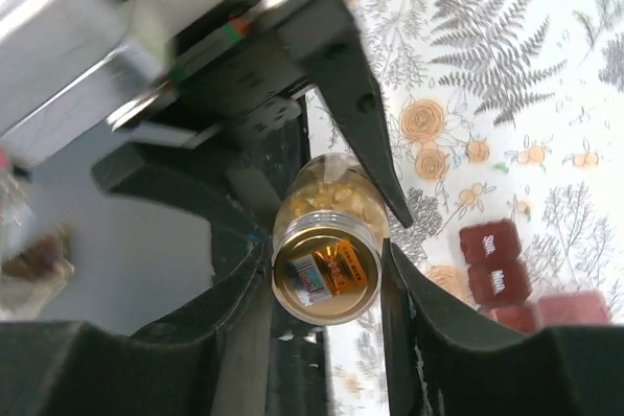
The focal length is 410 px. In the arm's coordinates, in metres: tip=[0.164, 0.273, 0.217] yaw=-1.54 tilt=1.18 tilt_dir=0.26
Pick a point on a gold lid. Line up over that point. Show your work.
Gold lid: pixel (342, 308)
Spot straight below the gripper: (331, 251)
Gap right in the image ~ 0.003 m
Gap up in the image ~ -0.020 m
Image right, in the arm's axes = (cos(yaw), sin(yaw)) = (cos(-1.54), sin(-1.54)) = (0.031, -1.000)
Image up, in the arm's axes = (-sin(yaw), cos(yaw)) = (1.000, 0.031)
Move = gap right * image right + gap up * image up = 0.003 * (0.031, -1.000) + (-0.020) * (1.000, 0.031) = (-0.020, -0.004) m
Target = tip + move = (0.164, 0.273) + (-0.020, -0.004) = (0.144, 0.269) m
Length of the move = sqrt((-0.020)**2 + (-0.004)**2) = 0.02040 m
Lined up already (within 0.02 m)? 0.02040 >= 0.02, so no
